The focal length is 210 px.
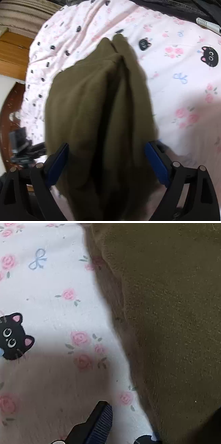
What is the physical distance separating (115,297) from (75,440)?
0.341ft

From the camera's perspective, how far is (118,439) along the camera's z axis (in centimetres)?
12.0

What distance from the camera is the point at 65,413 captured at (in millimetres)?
119

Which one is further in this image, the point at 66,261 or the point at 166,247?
the point at 66,261

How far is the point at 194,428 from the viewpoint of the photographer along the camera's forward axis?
0.327ft

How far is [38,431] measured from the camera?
0.364 feet

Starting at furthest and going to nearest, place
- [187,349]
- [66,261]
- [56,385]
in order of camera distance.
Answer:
[66,261], [56,385], [187,349]

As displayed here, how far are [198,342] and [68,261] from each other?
112 millimetres

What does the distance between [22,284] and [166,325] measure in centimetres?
10.4

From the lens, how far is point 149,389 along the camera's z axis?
0.11 meters

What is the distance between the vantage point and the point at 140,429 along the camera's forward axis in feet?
0.41

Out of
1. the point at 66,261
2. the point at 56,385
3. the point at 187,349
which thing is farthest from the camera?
the point at 66,261

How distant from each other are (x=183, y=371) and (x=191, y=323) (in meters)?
0.03

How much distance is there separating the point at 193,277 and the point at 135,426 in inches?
4.01

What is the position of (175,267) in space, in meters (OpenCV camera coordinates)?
(0.037, -0.040, 0.114)

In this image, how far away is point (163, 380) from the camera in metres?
0.11

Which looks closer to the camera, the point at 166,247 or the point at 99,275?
the point at 166,247

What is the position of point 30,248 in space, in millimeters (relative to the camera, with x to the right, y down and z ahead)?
(-67, -68, 147)

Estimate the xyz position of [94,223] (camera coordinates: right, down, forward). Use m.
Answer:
(-0.017, -0.084, 0.142)

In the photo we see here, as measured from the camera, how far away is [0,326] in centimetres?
12.5

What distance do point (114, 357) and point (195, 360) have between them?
2.17 inches

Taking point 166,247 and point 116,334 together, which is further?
point 116,334

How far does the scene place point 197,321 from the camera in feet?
0.34
